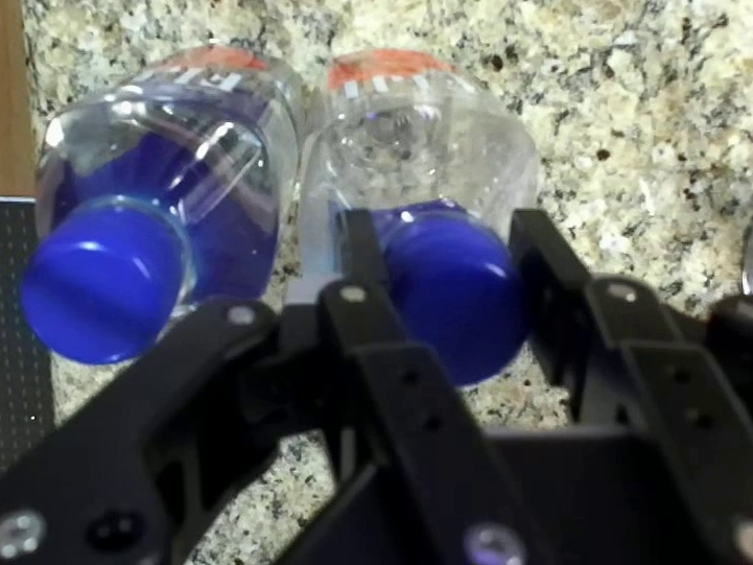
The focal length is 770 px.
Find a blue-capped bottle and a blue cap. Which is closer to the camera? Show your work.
Blue-capped bottle: pixel (172, 148), depth ≈ 18.3 cm
Blue cap: pixel (102, 279), depth ≈ 15.0 cm
Comparison: 15.0 < 18.3
Closer to the camera: blue cap
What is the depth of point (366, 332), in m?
0.12
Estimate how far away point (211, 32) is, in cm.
31.4
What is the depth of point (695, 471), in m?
0.08
